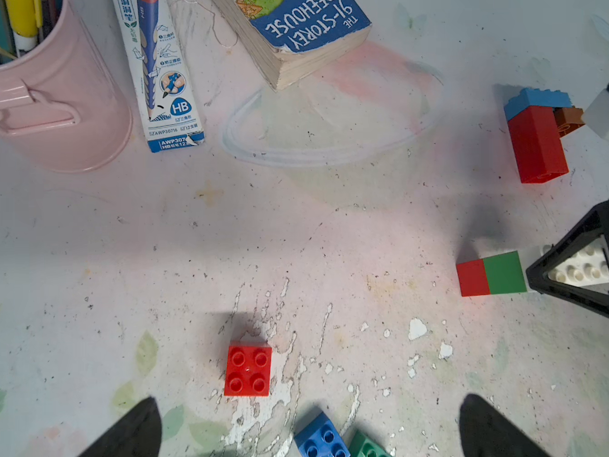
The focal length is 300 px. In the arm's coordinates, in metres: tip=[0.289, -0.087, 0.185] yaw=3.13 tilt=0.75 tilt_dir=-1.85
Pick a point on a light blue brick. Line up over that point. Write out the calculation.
Light blue brick: at (536, 100)
Going straight down, the gripper lands at: (263, 348)
Offset right in the image ≈ 0.302 m
Offset up in the image ≈ 0.246 m
Image right, in the arm's axes = (cos(yaw), sin(yaw)) = (cos(3.13), sin(3.13)) = (-1.000, 0.012)
Image up, in the arm's axes = (-sin(yaw), cos(yaw)) = (-0.012, -1.000)
Move = offset right × image right + offset up × image up = 0.302 × (-1.000, 0.012) + 0.246 × (-0.012, -1.000) = (-0.305, -0.242) m
Goal = tip + move = (0.289, -0.087) + (-0.305, -0.242) = (-0.016, -0.329) m
Distance to move = √((-0.305)² + (-0.242)²) = 0.389 m
Lined up to begin with (within 0.02 m)? 0.389 ≥ 0.02, so no
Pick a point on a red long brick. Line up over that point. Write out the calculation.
Red long brick: at (536, 148)
Going straight down, the gripper lands at: (263, 348)
Offset right in the image ≈ 0.295 m
Offset up in the image ≈ 0.189 m
Image right, in the arm's axes = (cos(yaw), sin(yaw)) = (cos(3.13), sin(3.13)) = (-1.000, 0.012)
Image up, in the arm's axes = (-sin(yaw), cos(yaw)) = (-0.012, -1.000)
Move = offset right × image right + offset up × image up = 0.295 × (-1.000, 0.012) + 0.189 × (-0.012, -1.000) = (-0.297, -0.185) m
Goal = tip + move = (0.289, -0.087) + (-0.297, -0.185) = (-0.008, -0.272) m
Distance to move = √((-0.297)² + (-0.185)²) = 0.350 m
Lined up to begin with (within 0.02 m)? 0.350 ≥ 0.02, so no
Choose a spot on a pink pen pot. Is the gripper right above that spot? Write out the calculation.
Pink pen pot: at (26, 95)
Going straight down, the gripper lands at: (263, 348)
Offset right in the image ≈ -0.143 m
Offset up in the image ≈ 0.133 m
Image right, in the arm's axes = (cos(yaw), sin(yaw)) = (cos(3.13), sin(3.13)) = (-1.000, 0.012)
Image up, in the arm's axes = (-sin(yaw), cos(yaw)) = (-0.012, -1.000)
Move = offset right × image right + offset up × image up = -0.143 × (-1.000, 0.012) + 0.133 × (-0.012, -1.000) = (0.141, -0.135) m
Goal = tip + move = (0.289, -0.087) + (0.141, -0.135) = (0.430, -0.222) m
Distance to move = √(0.141² + (-0.135)²) = 0.195 m
Lined up (within 0.02 m)? 0.195 ≥ 0.02, so no
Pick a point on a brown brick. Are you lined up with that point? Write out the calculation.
Brown brick: at (570, 118)
Going straight down, the gripper lands at: (263, 348)
Offset right in the image ≈ 0.347 m
Offset up in the image ≈ 0.229 m
Image right, in the arm's axes = (cos(yaw), sin(yaw)) = (cos(3.13), sin(3.13)) = (-1.000, 0.012)
Image up, in the arm's axes = (-sin(yaw), cos(yaw)) = (-0.012, -1.000)
Move = offset right × image right + offset up × image up = 0.347 × (-1.000, 0.012) + 0.229 × (-0.012, -1.000) = (-0.350, -0.225) m
Goal = tip + move = (0.289, -0.087) + (-0.350, -0.225) = (-0.061, -0.312) m
Distance to move = √((-0.350)² + (-0.225)²) = 0.416 m
Lined up (within 0.02 m)? 0.416 ≥ 0.02, so no
